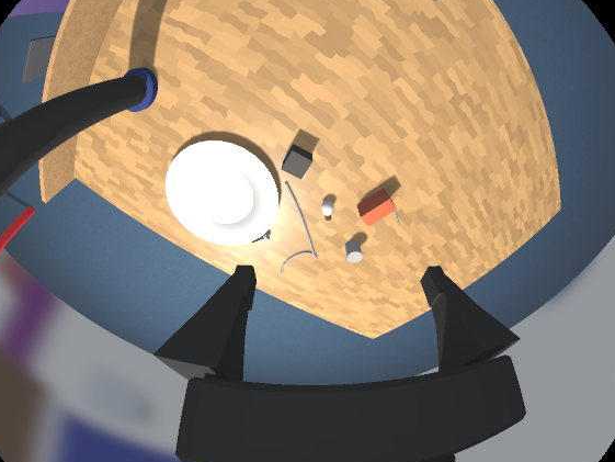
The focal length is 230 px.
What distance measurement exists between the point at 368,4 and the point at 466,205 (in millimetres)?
481

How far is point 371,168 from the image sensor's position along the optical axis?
42.9cm

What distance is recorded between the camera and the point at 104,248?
1.49 meters

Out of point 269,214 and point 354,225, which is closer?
point 269,214

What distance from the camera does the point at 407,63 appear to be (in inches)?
11.70

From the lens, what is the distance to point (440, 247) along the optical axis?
56.0cm

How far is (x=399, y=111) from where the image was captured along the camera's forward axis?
355 mm

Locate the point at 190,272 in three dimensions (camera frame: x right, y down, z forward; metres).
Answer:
(-0.929, 0.324, 1.641)

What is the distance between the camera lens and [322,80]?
1.076ft

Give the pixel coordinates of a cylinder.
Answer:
(353,251)

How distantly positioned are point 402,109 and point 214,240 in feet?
1.62

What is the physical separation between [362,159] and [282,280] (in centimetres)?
39.4

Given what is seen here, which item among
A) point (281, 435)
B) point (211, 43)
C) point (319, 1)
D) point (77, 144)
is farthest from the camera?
point (77, 144)

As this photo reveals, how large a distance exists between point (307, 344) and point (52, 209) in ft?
10.14

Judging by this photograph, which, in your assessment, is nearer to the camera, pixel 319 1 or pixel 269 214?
pixel 319 1

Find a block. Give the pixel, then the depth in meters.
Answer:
(297, 161), 0.382 meters

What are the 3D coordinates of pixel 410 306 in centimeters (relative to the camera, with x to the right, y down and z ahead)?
(37.1, 26.7, 73.9)

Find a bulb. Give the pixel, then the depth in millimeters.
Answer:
(327, 209), 459 millimeters

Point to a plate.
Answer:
[221, 192]

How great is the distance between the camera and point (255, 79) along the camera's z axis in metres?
0.32

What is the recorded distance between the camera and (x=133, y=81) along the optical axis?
253 mm
